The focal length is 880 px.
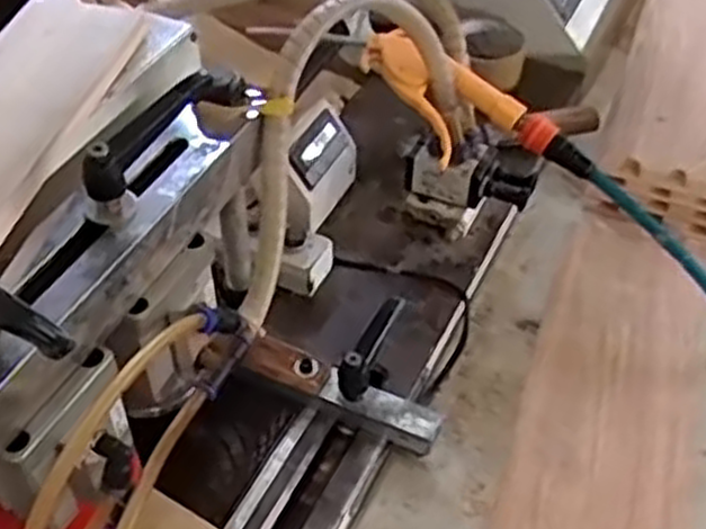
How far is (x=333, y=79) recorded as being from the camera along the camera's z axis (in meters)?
0.902

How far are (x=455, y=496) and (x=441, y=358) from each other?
4.59 inches

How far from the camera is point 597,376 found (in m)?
0.664

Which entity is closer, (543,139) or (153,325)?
(153,325)

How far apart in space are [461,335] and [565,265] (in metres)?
0.134

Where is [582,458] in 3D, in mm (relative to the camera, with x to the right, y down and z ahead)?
(161, 137, 607)

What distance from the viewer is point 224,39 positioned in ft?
3.148

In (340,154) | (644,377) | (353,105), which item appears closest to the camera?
(644,377)

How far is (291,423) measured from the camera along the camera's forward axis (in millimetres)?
619

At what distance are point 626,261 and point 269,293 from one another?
13.50 inches

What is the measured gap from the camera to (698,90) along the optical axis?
0.869m

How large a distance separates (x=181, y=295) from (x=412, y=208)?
0.297 metres

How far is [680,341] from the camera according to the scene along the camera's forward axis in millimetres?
704

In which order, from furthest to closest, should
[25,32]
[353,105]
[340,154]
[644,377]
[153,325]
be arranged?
[353,105] → [340,154] → [644,377] → [25,32] → [153,325]

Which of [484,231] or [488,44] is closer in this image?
[484,231]

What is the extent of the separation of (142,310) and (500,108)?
0.343 meters

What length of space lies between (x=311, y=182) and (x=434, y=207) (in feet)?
0.358

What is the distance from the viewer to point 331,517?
1.871 feet

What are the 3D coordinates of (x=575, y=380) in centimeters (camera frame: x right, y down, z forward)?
(16.9, 8.9, 66.1)

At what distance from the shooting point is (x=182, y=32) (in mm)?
620

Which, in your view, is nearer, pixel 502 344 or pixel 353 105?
pixel 502 344

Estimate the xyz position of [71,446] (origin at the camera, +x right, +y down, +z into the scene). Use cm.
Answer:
(-14.6, 9.5, 45.2)

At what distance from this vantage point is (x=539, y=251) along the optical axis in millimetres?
797
